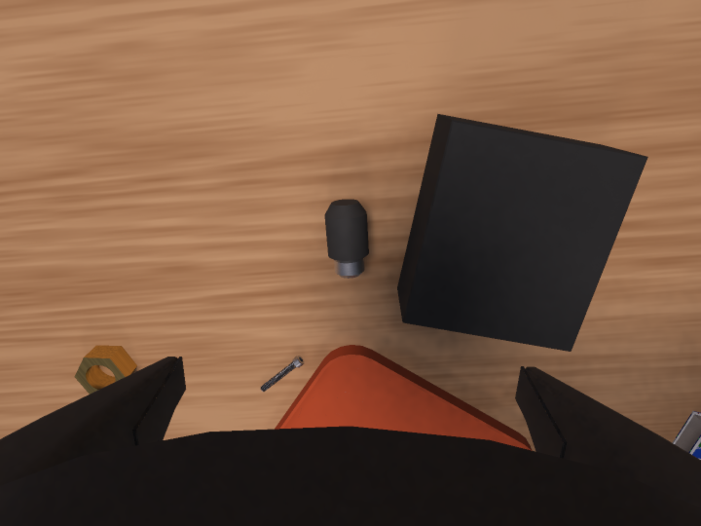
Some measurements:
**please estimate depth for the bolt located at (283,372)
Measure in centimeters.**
34 cm.

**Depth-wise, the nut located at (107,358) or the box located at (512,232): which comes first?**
The box.

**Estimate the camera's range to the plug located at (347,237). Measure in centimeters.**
28 cm.

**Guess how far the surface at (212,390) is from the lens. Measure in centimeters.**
35 cm.

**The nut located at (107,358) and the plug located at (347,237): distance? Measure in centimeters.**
19 cm.

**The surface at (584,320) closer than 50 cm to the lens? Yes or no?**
Yes.

